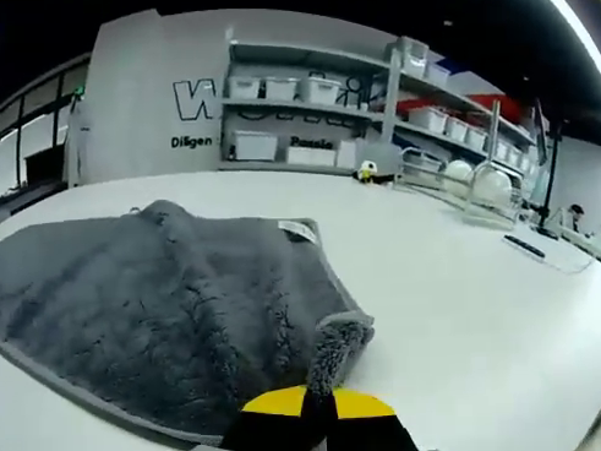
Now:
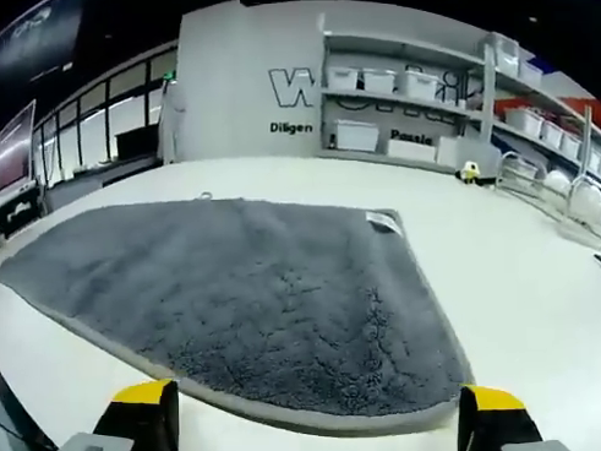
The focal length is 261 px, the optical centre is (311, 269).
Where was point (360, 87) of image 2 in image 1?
[261, 96]
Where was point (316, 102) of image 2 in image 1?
[217, 113]
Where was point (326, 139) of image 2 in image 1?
[225, 150]
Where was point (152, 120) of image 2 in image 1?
[59, 140]
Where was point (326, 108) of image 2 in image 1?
[226, 119]
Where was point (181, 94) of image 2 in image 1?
[88, 112]
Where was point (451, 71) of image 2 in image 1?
[355, 76]
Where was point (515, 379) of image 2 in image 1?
[415, 389]
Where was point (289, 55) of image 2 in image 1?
[194, 67]
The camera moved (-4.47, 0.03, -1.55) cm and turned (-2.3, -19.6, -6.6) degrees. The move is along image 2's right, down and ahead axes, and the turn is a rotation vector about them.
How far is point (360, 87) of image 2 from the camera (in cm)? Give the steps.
Match in image 1: (261, 96)
Lens distortion: too large to triangulate
Depth by eye ≈ 189.3 cm
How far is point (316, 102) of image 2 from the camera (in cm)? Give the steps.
Match in image 1: (217, 113)
Lens distortion: too large to triangulate
Depth by eye ≈ 229.6 cm
